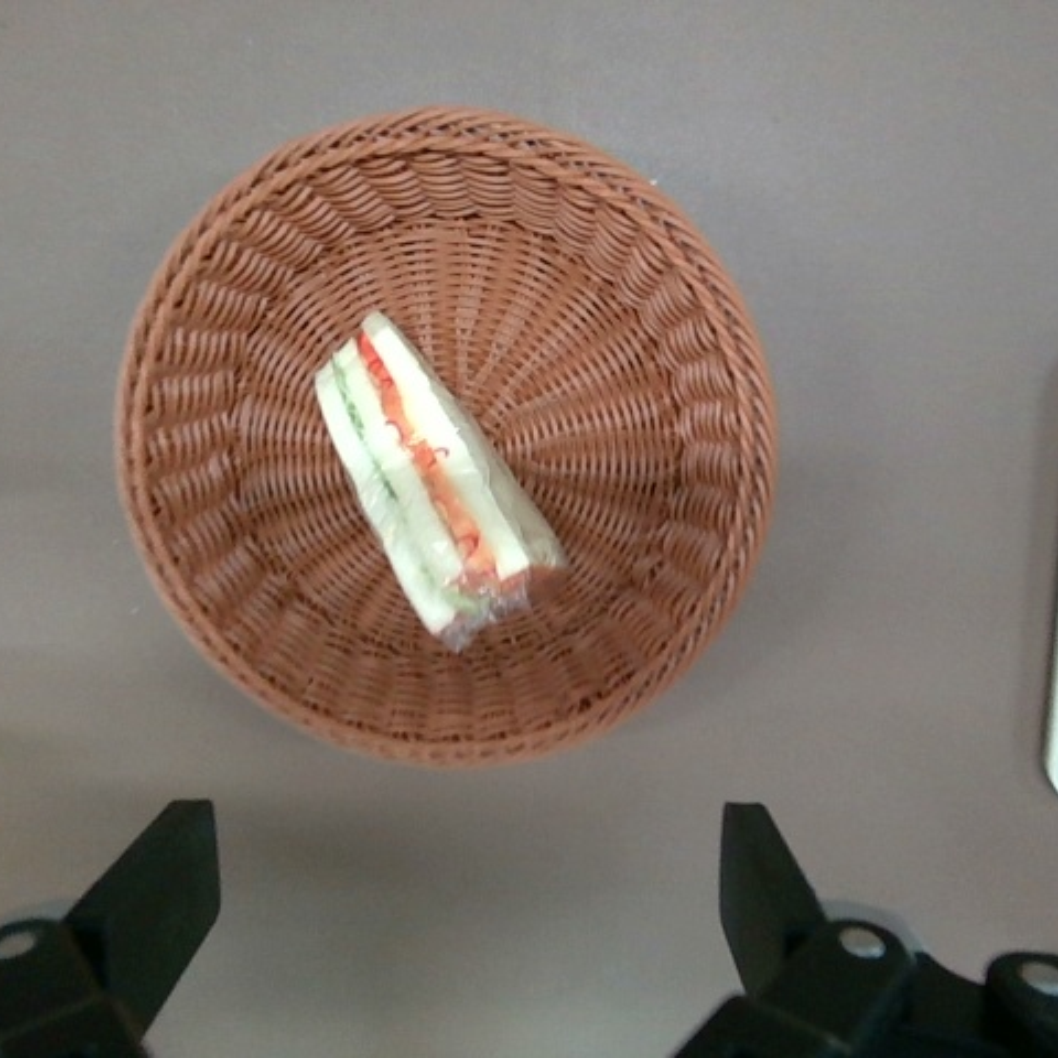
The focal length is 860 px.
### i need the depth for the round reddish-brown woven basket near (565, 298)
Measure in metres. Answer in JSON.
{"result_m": 0.396}

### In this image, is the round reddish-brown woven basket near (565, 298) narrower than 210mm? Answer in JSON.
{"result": false}

